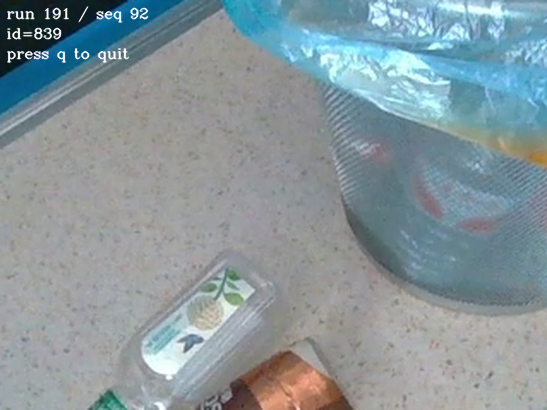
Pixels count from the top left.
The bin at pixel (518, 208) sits 0.34 m from the camera.
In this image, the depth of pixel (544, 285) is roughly 0.42 m.
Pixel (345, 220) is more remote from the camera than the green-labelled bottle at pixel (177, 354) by 0.10 m.
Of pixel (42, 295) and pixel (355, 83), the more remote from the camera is pixel (42, 295).
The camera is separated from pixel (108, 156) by 0.59 m.
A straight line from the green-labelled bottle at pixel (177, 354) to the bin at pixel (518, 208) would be 0.22 m long.
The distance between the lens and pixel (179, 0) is 0.75 m.
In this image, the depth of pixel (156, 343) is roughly 0.42 m.
